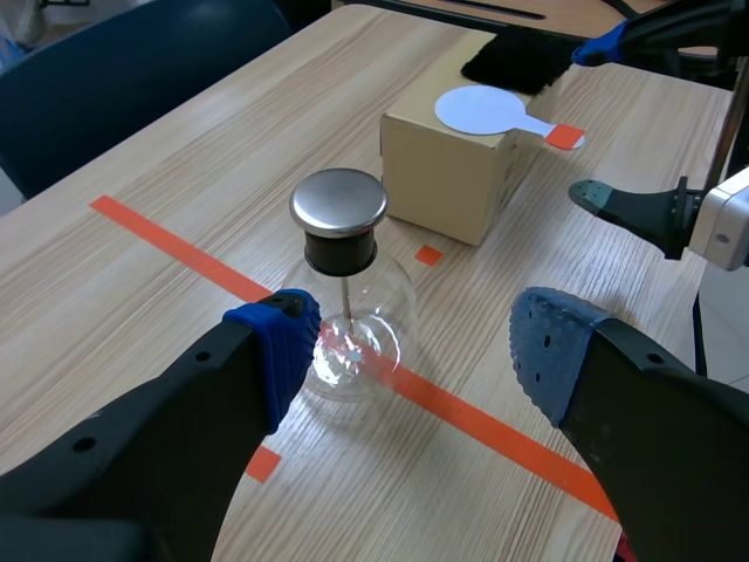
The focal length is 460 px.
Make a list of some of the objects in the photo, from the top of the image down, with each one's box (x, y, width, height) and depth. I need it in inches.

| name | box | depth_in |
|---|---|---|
| dark blue chair | [0, 0, 291, 199] | 20.7 |
| black fuzzy cloth | [461, 26, 122, 70] | 15.1 |
| beige cardboard box | [380, 32, 178, 213] | 14.6 |
| white paper tag | [434, 84, 121, 53] | 14.0 |
| glass bottle | [283, 169, 134, 233] | 10.7 |

